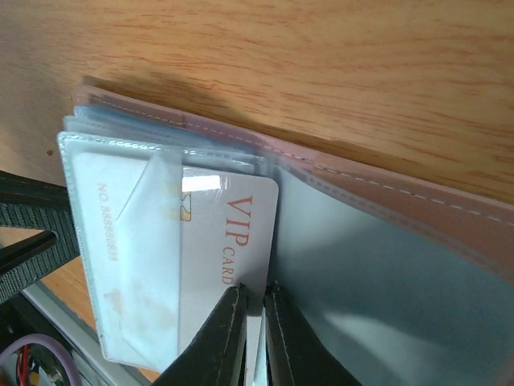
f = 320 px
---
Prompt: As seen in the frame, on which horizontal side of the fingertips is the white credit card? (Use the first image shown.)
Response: left

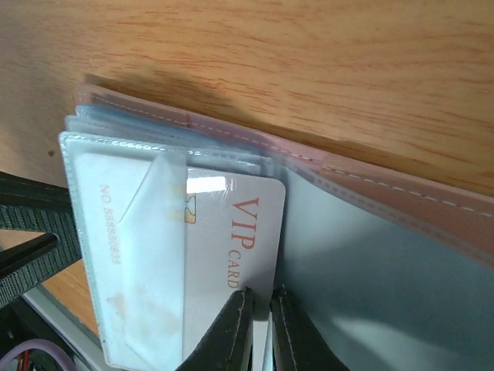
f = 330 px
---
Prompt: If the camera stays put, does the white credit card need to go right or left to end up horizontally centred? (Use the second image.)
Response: right

